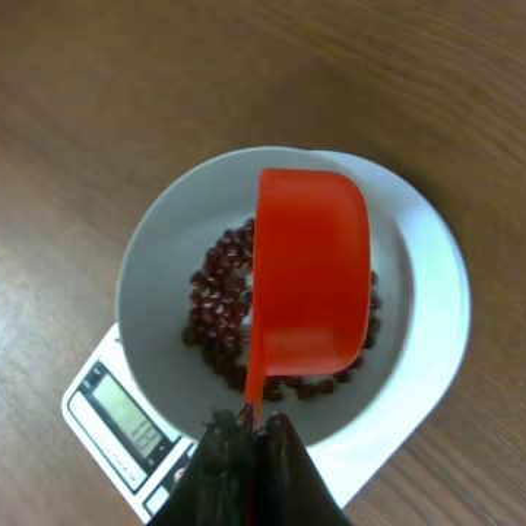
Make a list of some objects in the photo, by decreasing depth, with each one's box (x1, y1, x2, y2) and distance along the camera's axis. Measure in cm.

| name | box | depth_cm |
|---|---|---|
| white digital kitchen scale | [61, 152, 470, 523] | 25.7 |
| dark red bean | [225, 276, 245, 295] | 22.7 |
| white bowl | [117, 148, 413, 444] | 21.6 |

